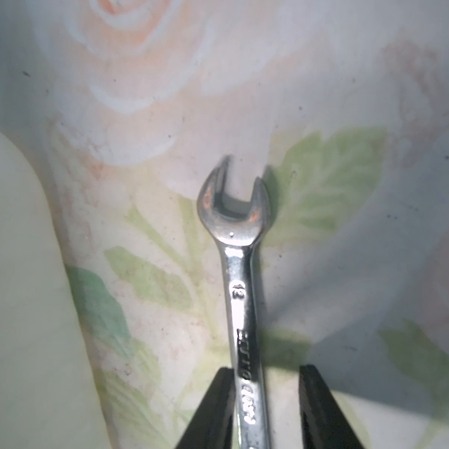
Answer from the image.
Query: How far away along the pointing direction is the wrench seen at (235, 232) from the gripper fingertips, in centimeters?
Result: 1.8 cm
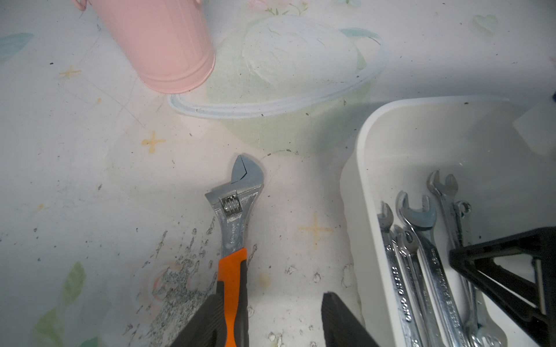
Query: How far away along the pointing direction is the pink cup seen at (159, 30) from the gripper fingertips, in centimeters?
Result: 14.0 cm
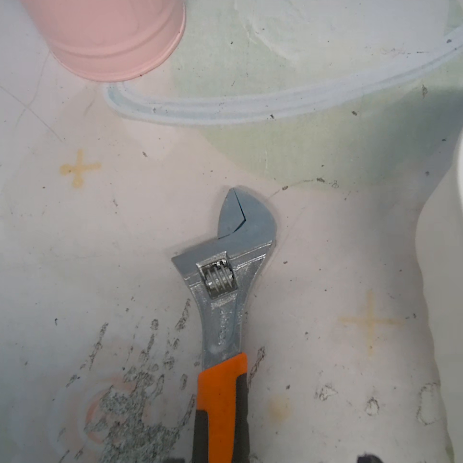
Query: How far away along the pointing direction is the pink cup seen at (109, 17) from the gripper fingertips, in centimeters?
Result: 15.0 cm
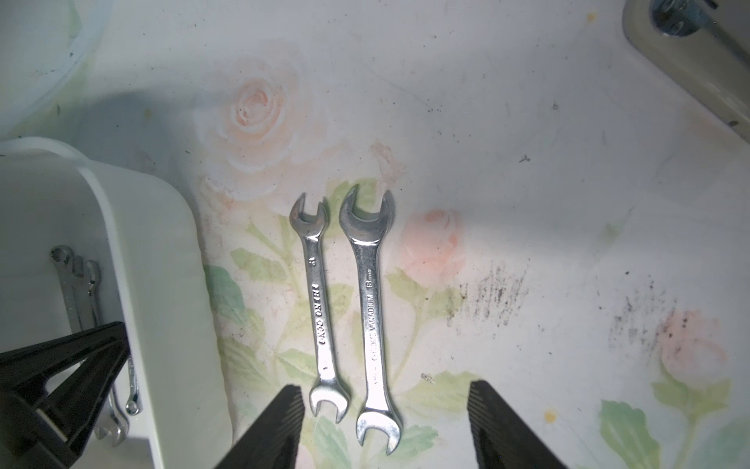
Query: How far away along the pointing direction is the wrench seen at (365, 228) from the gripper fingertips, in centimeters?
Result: 10.0 cm
